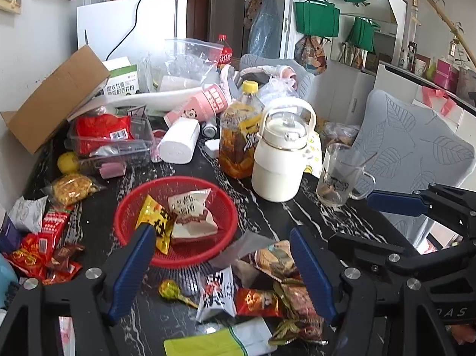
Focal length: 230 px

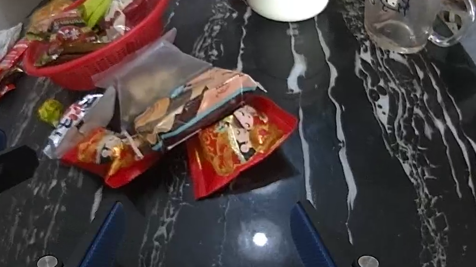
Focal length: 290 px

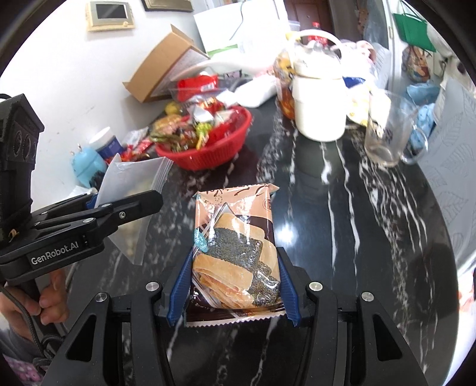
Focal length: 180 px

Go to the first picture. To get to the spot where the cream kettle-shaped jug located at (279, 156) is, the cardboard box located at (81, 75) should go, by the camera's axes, 36.4 cm right, 16.0 cm down and 1.4 cm forward.
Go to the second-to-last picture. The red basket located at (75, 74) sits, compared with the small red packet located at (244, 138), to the left in the photo.
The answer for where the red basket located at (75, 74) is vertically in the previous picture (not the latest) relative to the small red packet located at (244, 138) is up.
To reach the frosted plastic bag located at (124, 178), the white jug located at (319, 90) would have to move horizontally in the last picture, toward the left.
